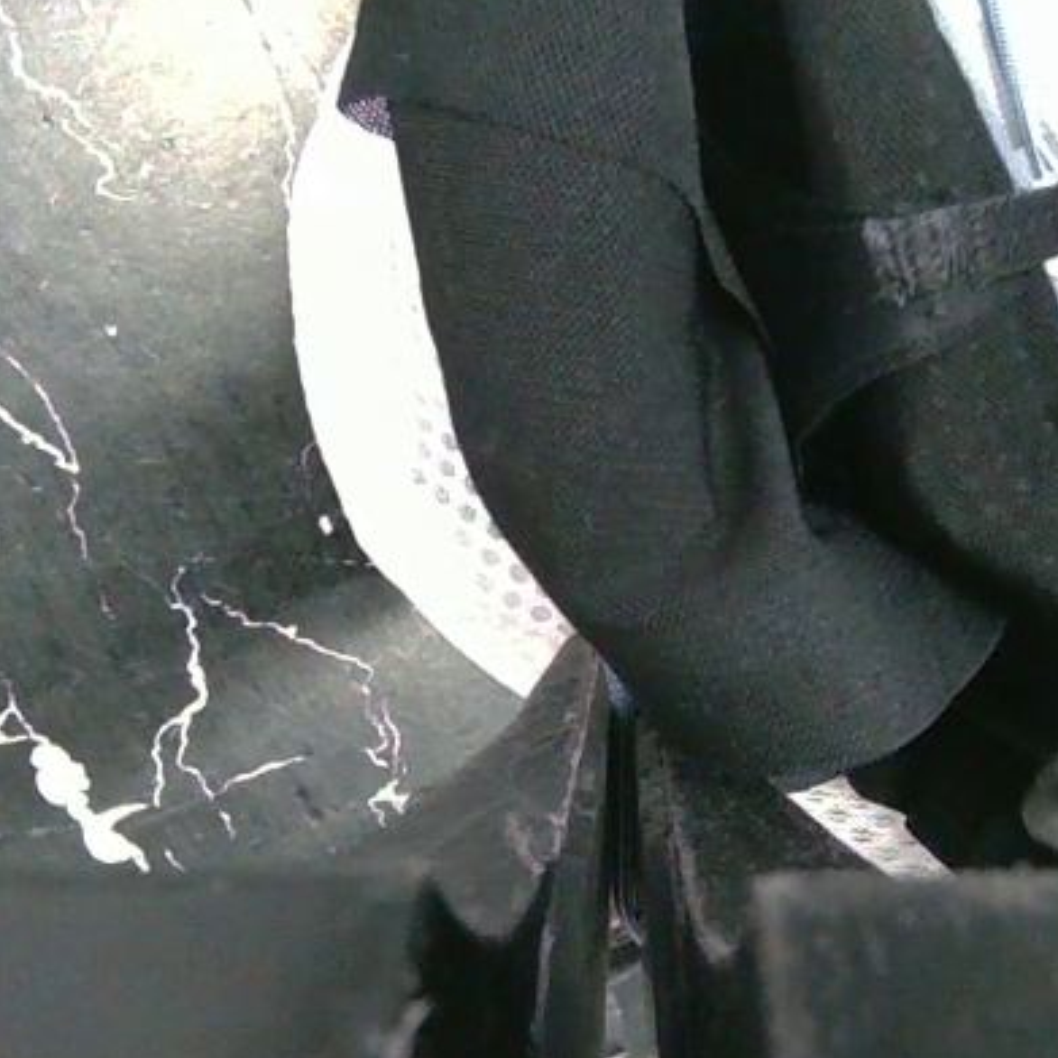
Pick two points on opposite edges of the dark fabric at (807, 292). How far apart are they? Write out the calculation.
Real span ≈ 4.5 cm
Edge pixels: (449, 386), (1049, 229)
Span in pixels = √((1049 - 449)² + (386 - 229)²) = 620 px
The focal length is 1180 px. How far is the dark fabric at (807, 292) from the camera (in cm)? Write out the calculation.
Depth = focal length × real span / span in pixels = 1180 × 4.5 / 620 = 8.6 cm
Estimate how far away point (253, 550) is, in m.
0.227
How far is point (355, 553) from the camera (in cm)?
23.2
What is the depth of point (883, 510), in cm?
9.3
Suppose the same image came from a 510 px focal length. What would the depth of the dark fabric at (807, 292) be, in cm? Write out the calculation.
Depth = focal length × real span / span in pixels = 510 × 4.5 / 620 = 3.7 cm
